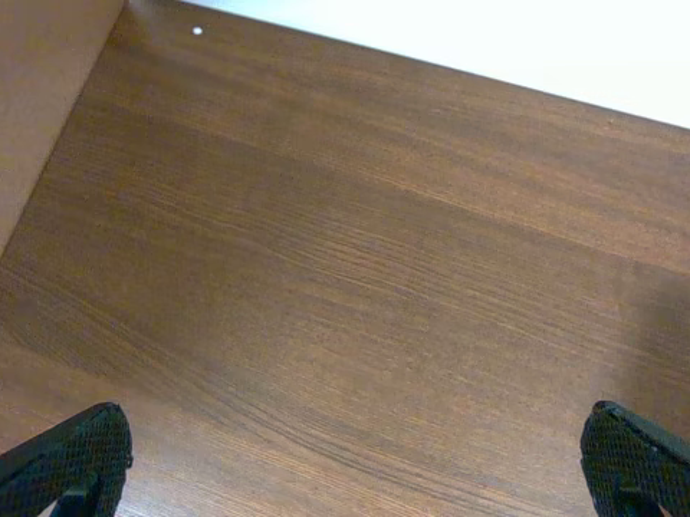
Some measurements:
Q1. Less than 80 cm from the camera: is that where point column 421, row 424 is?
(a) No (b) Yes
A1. b

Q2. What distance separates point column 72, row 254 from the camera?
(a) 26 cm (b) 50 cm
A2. b

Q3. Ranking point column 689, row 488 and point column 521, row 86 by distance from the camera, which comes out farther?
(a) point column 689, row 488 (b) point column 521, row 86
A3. b

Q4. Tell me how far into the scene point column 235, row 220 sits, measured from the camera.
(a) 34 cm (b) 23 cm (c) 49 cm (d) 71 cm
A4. c

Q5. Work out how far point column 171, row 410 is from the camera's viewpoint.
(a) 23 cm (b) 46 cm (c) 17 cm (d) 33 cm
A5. b

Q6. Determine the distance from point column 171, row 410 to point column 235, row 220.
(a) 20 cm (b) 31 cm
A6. a

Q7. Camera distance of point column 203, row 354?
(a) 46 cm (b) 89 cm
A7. a

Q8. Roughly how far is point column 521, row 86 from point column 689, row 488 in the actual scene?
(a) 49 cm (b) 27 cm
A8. a

